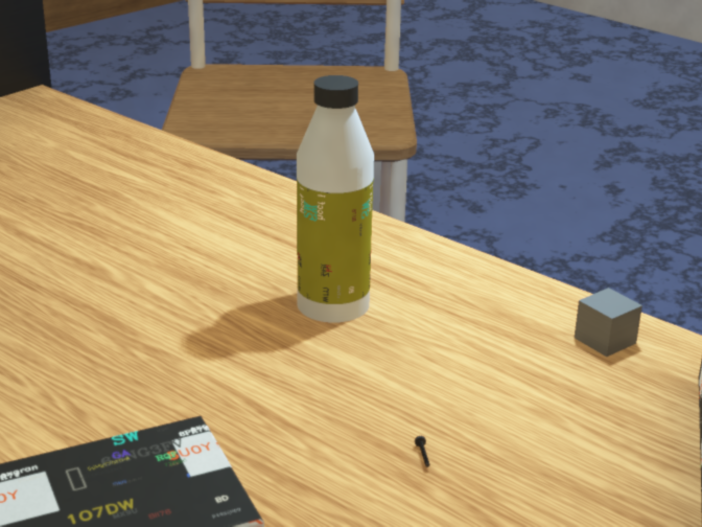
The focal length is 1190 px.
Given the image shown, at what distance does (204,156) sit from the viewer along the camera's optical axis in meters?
1.12

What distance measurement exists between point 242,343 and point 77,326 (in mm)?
120

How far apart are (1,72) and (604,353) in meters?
0.73

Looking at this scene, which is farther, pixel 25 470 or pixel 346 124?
pixel 346 124

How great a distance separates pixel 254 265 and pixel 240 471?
25.8 cm

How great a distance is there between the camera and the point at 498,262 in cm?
94.3

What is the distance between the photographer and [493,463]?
0.72 metres

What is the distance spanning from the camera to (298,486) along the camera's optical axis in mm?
693

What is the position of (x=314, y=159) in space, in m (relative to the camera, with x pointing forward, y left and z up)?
(0.804, 0.024, 0.070)

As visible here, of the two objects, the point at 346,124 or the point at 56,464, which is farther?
the point at 346,124

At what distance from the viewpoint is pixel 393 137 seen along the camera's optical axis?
6.667 feet

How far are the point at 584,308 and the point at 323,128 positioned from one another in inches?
8.64

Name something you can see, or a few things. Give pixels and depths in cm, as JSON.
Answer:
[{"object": "cube", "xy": [607, 322], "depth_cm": 81.4}, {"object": "bottle", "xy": [334, 206], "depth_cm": 81.4}]

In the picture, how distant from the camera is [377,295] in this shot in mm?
894

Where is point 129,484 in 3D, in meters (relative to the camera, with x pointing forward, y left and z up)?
(0.377, 0.070, -0.070)

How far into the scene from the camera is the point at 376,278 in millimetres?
917

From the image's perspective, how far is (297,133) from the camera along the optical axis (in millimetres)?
2041
